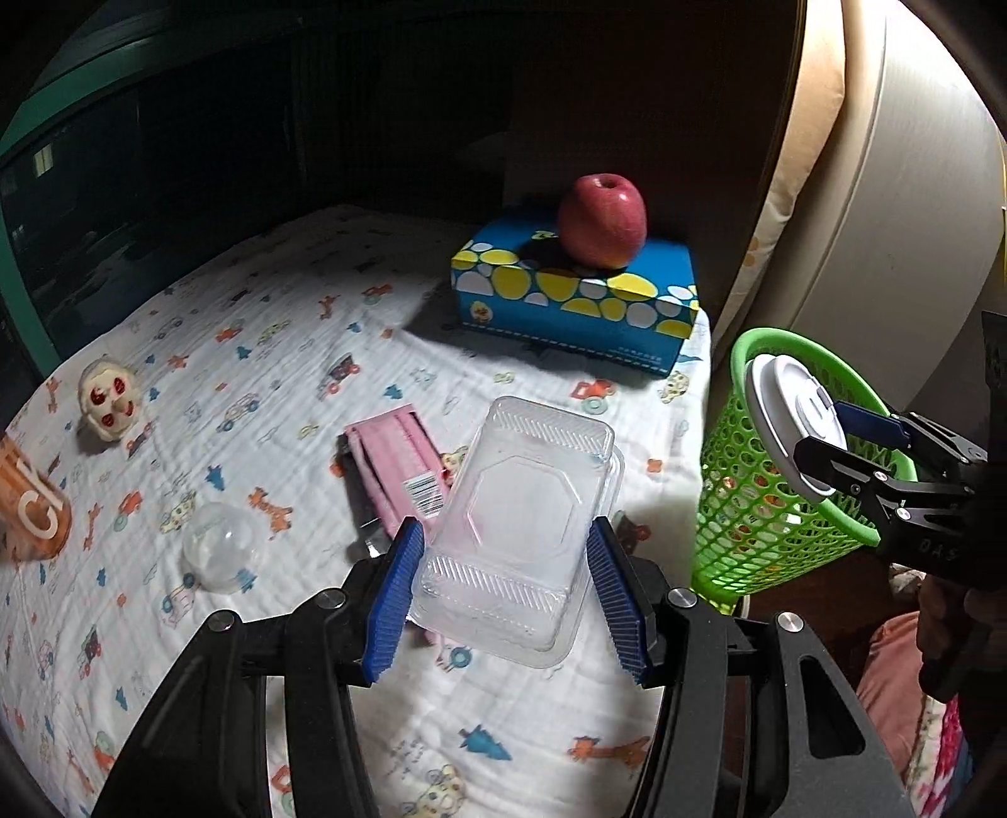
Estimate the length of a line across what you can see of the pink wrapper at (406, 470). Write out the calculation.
Actual size ≈ 5.8 cm
Edge pixels: (365, 487), (440, 457)
Size in pixels = √((440 − 365)² + (487 − 457)²) = 81 px
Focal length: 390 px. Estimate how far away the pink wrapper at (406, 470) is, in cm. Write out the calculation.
Depth = focal length × actual size / size in pixels = 390 × 5.8 / 81 = 27.9 cm
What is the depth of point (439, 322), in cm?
40.0
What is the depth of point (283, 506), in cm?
25.4
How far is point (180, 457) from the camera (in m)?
0.270
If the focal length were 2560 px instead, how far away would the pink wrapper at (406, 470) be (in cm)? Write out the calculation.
Depth = focal length × actual size / size in pixels = 2560 × 5.8 / 81 = 183.3 cm
